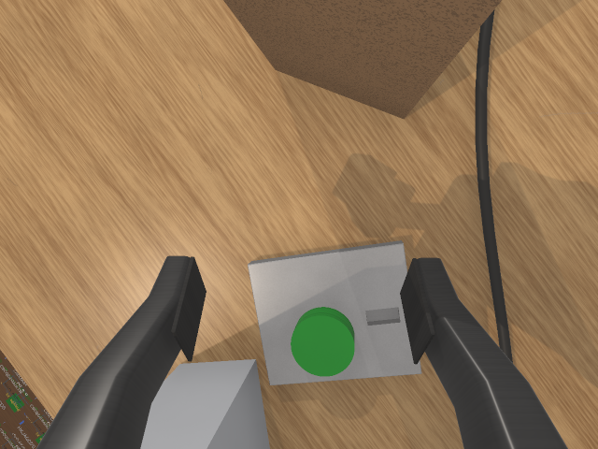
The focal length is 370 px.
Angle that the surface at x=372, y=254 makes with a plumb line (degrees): 90
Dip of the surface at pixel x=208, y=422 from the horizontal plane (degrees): 90
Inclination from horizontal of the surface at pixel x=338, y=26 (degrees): 90
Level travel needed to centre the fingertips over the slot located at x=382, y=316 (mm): 58
